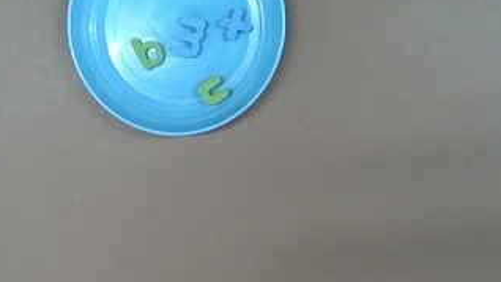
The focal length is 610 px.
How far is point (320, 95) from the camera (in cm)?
58.6
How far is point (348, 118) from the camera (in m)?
0.59
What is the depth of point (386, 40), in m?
0.57
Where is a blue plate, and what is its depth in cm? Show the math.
Location: (175, 5)
Edges: (68, 22), (284, 22)
Span in pixels = 284 - 68 = 216 px
Physical span: about 19.8 cm
Depth = focal length * physical span / span in pixels = 610 * 19.8 / 216 = 55.9 cm
